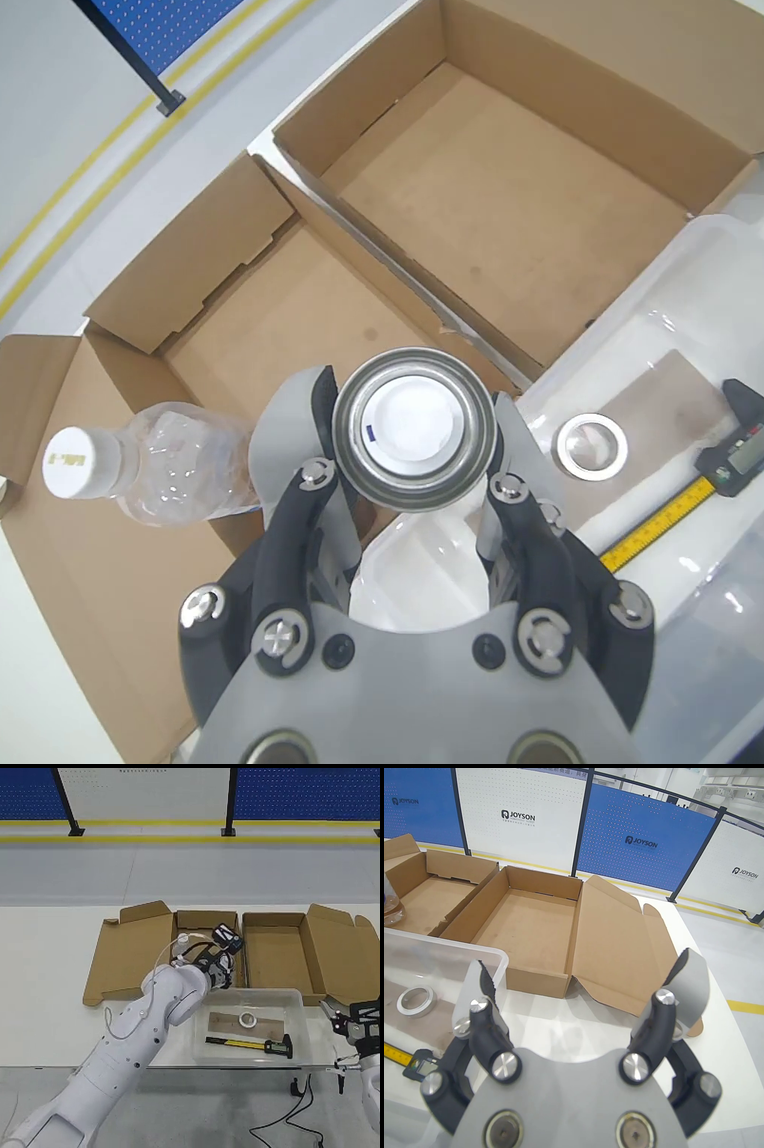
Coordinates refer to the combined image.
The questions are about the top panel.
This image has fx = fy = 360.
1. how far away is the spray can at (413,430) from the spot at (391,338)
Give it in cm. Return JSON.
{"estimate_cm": 23}
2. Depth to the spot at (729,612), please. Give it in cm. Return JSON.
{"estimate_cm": 20}
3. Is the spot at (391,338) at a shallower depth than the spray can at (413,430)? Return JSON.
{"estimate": false}
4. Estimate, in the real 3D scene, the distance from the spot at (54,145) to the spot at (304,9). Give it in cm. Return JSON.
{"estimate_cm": 133}
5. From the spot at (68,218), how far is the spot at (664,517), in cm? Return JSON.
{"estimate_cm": 248}
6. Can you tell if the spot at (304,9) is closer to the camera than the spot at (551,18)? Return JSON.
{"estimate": false}
